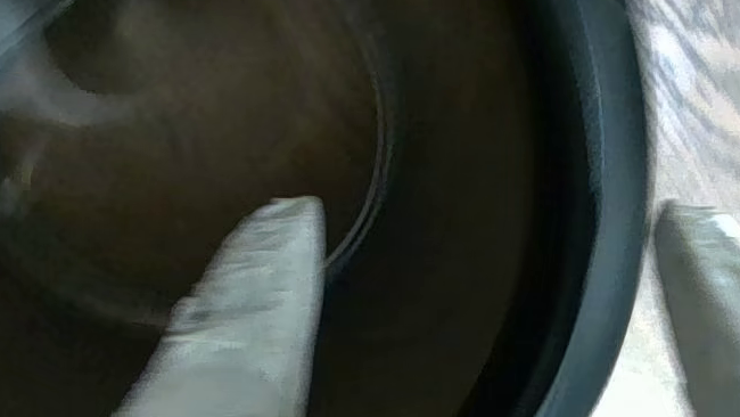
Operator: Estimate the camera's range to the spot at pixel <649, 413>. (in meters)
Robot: around 0.52 m
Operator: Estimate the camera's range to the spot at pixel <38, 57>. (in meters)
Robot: around 0.25 m
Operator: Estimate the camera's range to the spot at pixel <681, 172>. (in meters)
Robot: around 0.51 m
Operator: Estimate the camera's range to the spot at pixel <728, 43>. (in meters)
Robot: around 0.50 m
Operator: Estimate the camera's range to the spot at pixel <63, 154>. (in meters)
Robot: around 0.26 m
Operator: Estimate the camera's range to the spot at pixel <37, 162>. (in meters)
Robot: around 0.26 m
